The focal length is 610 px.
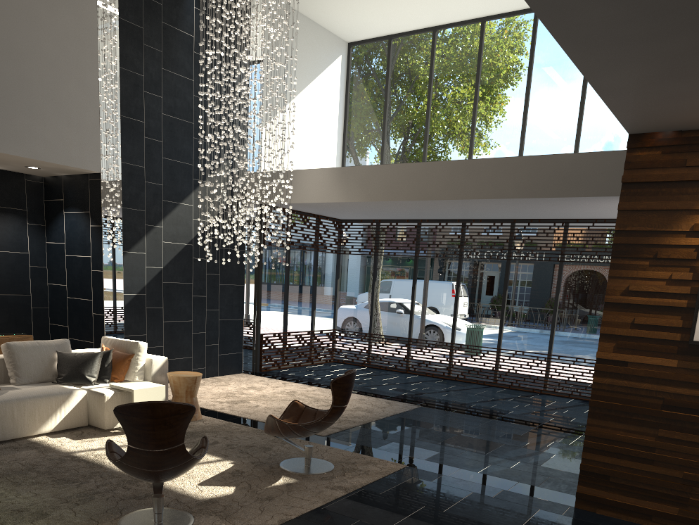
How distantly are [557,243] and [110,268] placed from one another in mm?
6690

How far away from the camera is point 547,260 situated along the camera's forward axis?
10108 mm

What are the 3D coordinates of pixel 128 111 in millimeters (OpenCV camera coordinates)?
(-2833, -1868, 8429)

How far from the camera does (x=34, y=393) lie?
5.73 metres

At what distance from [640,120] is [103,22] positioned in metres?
6.51

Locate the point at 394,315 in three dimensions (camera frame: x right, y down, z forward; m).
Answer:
(0.86, 1.00, 11.60)

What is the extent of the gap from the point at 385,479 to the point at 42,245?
6.26 meters

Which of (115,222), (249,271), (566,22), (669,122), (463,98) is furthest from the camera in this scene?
(463,98)

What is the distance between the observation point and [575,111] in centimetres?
1009

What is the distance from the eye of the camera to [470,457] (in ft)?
19.1

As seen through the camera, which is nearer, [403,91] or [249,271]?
[249,271]

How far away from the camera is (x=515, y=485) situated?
5043 mm

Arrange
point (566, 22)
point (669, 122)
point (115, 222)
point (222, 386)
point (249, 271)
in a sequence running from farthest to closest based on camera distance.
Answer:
point (249, 271)
point (222, 386)
point (115, 222)
point (669, 122)
point (566, 22)

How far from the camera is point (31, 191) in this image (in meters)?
8.64

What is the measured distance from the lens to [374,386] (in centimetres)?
966

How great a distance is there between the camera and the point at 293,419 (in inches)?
215

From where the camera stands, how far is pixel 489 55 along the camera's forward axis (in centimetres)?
1093

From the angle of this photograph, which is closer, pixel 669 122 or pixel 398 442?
pixel 669 122

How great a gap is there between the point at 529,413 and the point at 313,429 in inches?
170

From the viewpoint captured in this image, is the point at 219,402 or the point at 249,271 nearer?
the point at 219,402

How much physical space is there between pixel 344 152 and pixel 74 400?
25.5 ft

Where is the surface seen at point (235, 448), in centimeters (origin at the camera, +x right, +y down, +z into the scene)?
(-111, 177, 563)

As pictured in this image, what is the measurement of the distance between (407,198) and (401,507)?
5.36 meters
